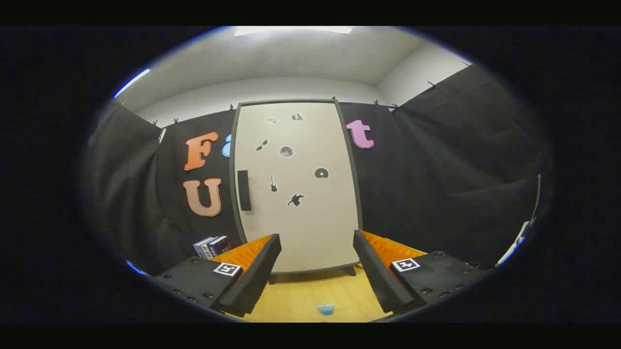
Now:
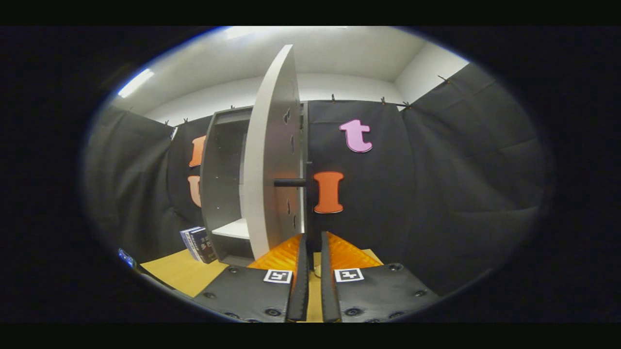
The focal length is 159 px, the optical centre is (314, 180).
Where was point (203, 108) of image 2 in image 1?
[196, 108]
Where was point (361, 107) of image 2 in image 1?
[359, 109]
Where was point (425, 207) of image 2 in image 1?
[423, 193]
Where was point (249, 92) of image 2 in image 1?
[246, 93]
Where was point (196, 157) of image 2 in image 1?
[192, 159]
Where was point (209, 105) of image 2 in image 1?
[202, 105]
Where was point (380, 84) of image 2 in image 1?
[365, 88]
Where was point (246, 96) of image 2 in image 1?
[244, 97]
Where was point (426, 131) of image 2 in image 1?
[417, 128]
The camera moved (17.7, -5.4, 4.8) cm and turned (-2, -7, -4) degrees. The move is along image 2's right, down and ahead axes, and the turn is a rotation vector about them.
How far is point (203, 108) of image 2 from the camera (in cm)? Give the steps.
In image 1: (196, 108)
Lens distortion: too large to triangulate
Depth by eye ≈ 130.2 cm
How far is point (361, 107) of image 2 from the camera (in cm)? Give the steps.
In image 1: (359, 109)
Lens distortion: too large to triangulate
Depth by eye ≈ 85.8 cm
